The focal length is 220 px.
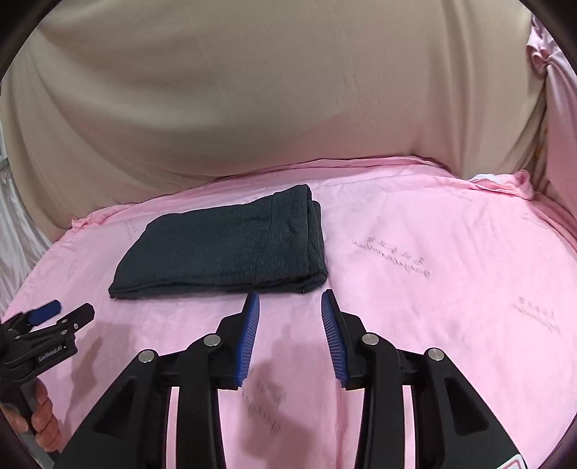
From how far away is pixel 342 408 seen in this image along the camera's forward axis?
5.39 inches

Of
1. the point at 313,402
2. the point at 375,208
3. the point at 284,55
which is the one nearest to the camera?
the point at 313,402

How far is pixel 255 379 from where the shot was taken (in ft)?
0.553

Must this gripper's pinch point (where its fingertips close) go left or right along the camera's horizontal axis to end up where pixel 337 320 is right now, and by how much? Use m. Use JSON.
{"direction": "right", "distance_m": 0.019}

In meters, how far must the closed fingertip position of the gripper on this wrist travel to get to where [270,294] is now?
0.124

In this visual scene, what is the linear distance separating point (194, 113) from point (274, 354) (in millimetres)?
358

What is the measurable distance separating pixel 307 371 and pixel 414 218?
269 mm

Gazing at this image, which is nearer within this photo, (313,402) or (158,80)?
(313,402)

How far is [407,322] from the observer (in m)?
0.196

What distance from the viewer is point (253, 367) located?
179 millimetres

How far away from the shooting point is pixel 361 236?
30.1 cm

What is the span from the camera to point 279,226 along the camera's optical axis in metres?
0.280

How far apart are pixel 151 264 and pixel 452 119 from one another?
21.70 inches

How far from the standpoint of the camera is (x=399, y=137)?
34.6 cm

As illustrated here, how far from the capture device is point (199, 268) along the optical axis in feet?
0.808

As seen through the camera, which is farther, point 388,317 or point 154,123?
point 154,123

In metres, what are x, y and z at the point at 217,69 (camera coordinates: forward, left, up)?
(0.231, 0.105, 0.248)

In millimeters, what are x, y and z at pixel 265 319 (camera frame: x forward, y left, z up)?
(223, 27, -78)

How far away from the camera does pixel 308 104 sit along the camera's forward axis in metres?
0.293

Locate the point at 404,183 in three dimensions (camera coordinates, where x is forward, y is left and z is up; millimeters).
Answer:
(369, -211, 113)

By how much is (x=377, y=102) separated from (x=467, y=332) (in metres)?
0.345

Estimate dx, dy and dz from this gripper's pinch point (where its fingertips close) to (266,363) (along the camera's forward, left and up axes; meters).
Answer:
(0.052, 0.024, -0.072)

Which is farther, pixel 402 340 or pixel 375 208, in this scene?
pixel 375 208

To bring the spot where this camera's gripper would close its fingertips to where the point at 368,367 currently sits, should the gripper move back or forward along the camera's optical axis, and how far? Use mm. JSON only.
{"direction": "back", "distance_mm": 61}

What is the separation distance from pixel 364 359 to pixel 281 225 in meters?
0.222

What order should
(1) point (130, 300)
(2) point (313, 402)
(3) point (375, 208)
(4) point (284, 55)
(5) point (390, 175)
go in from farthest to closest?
(5) point (390, 175), (3) point (375, 208), (1) point (130, 300), (4) point (284, 55), (2) point (313, 402)

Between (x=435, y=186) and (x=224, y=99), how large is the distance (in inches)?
15.78
